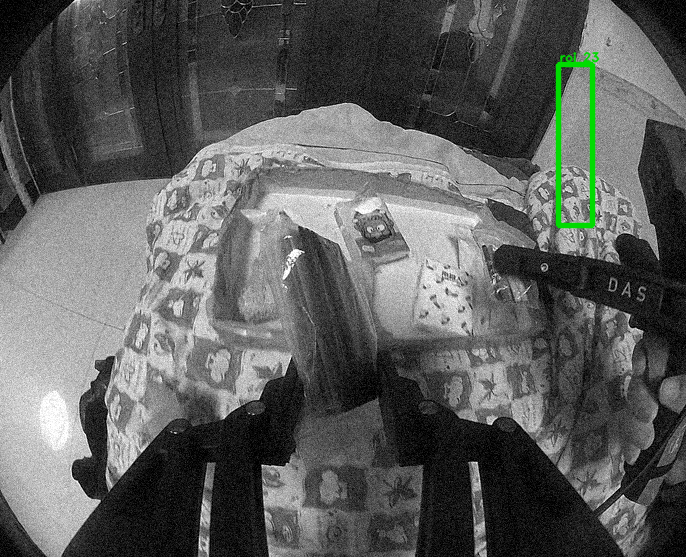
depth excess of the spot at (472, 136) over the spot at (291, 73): 5.4in
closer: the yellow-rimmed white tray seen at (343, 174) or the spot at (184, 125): The yellow-rimmed white tray seen at (343, 174)
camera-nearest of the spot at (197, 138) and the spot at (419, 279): The spot at (419, 279)
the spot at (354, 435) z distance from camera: 6.6in
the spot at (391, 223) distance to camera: 10.1in
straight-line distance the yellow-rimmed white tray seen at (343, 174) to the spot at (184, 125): 41.8in
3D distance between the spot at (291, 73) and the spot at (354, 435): 40.8in
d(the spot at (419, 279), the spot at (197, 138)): 45.9in
